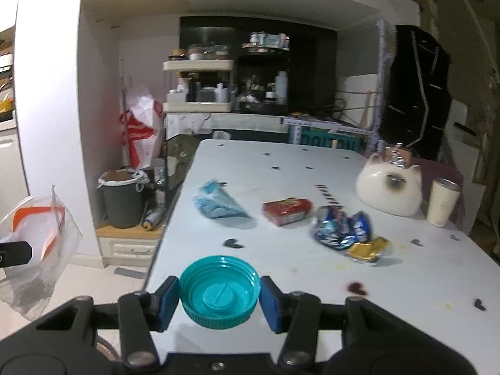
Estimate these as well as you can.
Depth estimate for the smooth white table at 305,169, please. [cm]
78.2 centimeters.

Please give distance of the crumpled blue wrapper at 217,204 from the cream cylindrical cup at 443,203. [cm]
51.1 centimeters.

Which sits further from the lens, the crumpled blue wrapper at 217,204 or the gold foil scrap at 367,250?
The crumpled blue wrapper.

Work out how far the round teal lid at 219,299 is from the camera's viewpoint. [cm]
13.5 centimeters.

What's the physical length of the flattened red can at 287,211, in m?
0.096 meters.

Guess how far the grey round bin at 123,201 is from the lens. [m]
1.322 meters.

